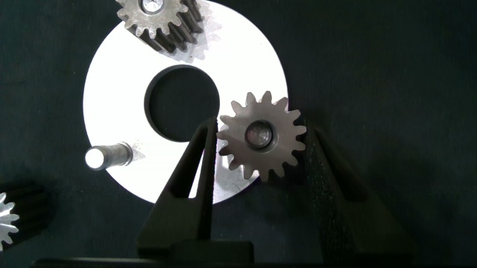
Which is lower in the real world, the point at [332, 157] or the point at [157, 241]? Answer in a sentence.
The point at [332, 157] is lower.
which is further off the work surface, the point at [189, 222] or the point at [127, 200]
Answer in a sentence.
It's the point at [189, 222].
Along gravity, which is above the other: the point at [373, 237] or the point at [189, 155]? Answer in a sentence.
It's the point at [373, 237].
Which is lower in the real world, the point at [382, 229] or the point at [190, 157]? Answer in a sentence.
It's the point at [190, 157].
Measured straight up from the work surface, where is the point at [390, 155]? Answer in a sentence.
It's 0.0 centimetres up.
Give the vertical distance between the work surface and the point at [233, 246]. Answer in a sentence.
It's 10.0 centimetres up.
